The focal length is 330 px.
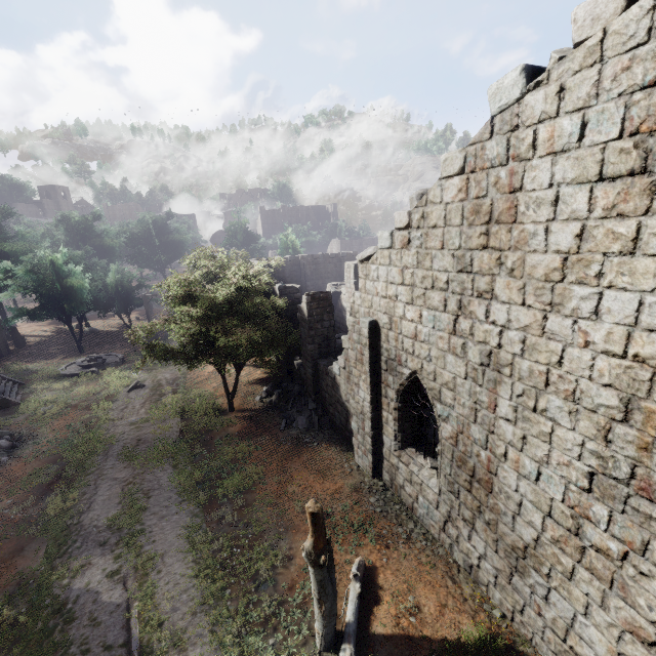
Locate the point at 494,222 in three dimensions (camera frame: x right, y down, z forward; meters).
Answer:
(3.04, -1.92, 6.00)

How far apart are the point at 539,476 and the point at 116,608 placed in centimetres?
1033

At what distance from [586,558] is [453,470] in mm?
3029

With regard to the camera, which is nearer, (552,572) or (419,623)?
(552,572)

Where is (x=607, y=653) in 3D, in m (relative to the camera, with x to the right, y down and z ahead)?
(4.63, 5.40, 5.44)

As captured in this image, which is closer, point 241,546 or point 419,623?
point 419,623

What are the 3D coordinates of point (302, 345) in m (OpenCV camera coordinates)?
(-1.26, 0.90, 16.44)

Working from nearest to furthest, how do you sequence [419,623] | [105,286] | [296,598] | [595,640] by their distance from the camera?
1. [595,640]
2. [419,623]
3. [296,598]
4. [105,286]

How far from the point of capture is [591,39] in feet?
13.8

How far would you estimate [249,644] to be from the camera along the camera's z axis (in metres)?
7.18

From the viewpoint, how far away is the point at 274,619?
7.66 meters

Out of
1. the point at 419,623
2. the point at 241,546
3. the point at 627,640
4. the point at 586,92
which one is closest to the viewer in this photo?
the point at 586,92

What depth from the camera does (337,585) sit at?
8.29m

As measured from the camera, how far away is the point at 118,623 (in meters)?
7.82

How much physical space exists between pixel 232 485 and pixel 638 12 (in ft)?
46.7

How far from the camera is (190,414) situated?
1723 cm

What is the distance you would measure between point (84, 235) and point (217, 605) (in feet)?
171

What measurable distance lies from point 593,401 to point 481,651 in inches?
213

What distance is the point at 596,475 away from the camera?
16.9ft

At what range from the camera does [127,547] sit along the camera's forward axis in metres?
9.83

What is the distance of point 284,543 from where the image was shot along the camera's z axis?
9578 mm

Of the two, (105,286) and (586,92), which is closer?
(586,92)

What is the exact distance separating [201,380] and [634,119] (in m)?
22.5
